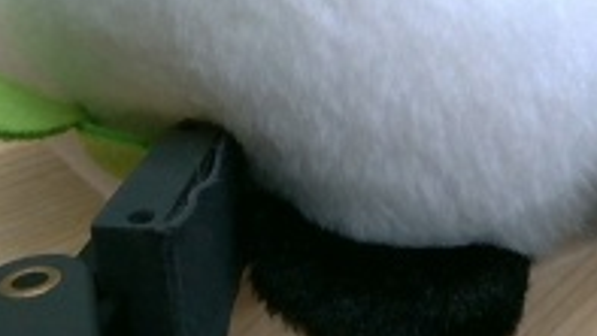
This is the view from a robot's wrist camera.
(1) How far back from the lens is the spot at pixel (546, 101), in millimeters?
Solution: 98
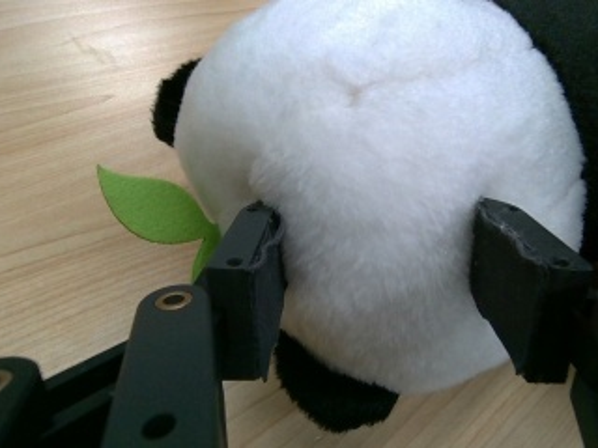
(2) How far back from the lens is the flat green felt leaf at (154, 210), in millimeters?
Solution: 182
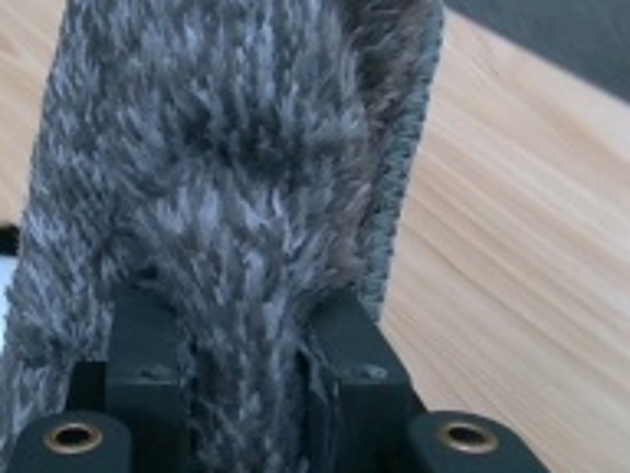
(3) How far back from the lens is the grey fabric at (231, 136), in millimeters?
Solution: 86
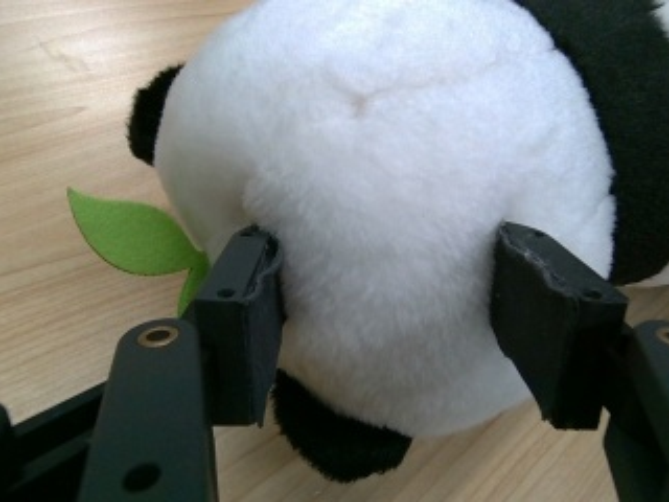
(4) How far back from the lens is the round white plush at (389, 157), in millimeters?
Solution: 89
